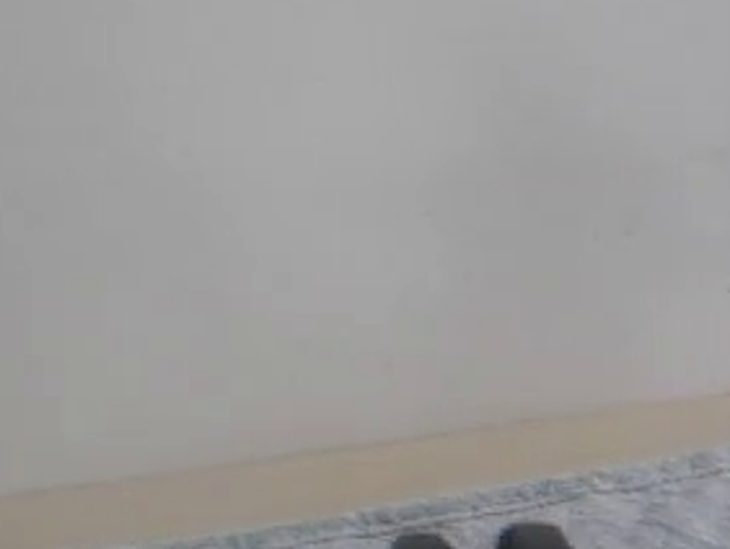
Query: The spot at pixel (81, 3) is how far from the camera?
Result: Approximately 63.0 centimetres.
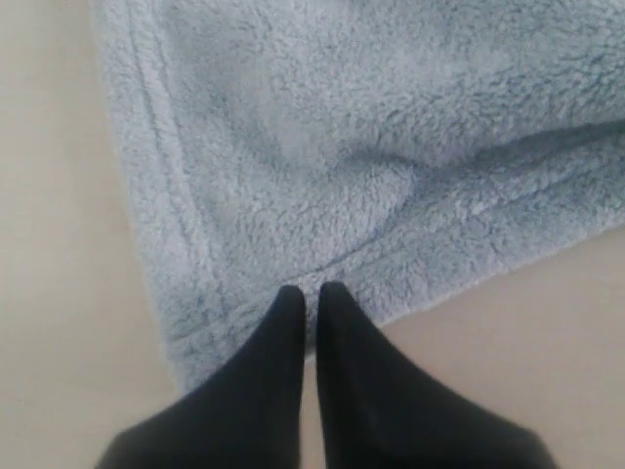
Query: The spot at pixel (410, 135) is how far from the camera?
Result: Approximately 11.8 centimetres.
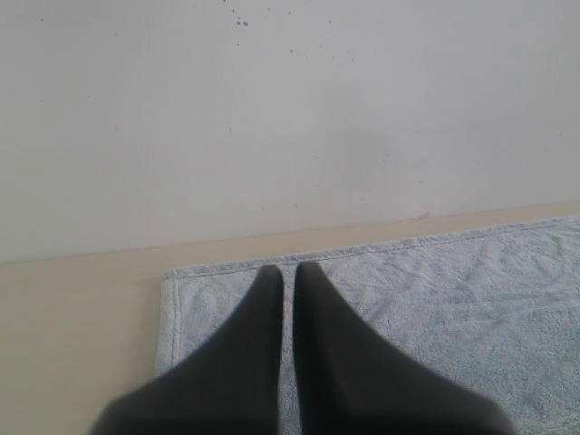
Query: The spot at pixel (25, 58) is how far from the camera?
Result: Approximately 57.1 centimetres.
